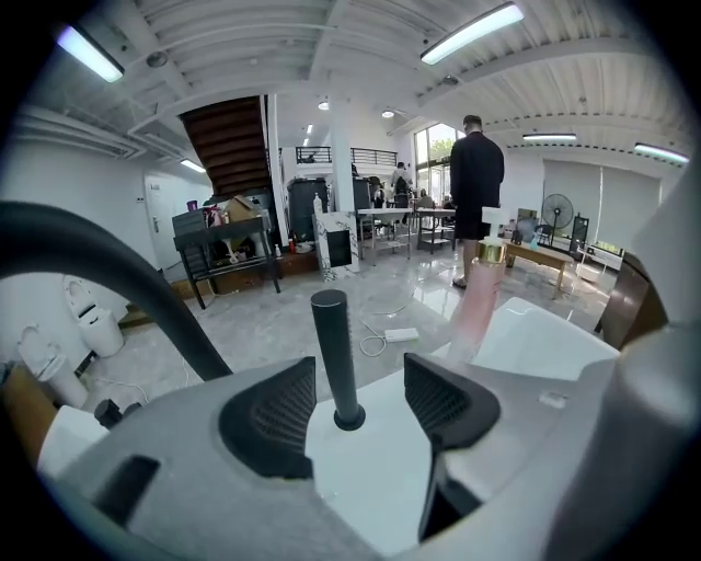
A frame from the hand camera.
<question>Measure the person near (478, 176) to the spot at (278, 312), straight line. Write numbers in words.</question>
<answer>two hundred fourteen centimetres</answer>
<question>I'd like the distance from the camera to the person near (478, 176). Write numbers in words.</question>
<answer>one hundred eight centimetres</answer>
<question>How much further away from here is the spot at (379, 272) than the spot at (341, 413)? Write numbers in words.</question>
<answer>two hundred two centimetres</answer>
<question>Which is at less depth: the spot at (464, 217) or the spot at (330, 282)?</question>
<answer>the spot at (464, 217)</answer>
<question>Quick one: depth of the spot at (278, 312)? Write numbers in words.</question>
<answer>one hundred forty-three centimetres</answer>
<question>please estimate depth for the spot at (455, 341)
Write numbers in words.</question>
<answer>twenty-four centimetres</answer>
<question>please estimate depth for the spot at (412, 288)
Write numbers in words.</question>
<answer>one hundred seventy-two centimetres</answer>
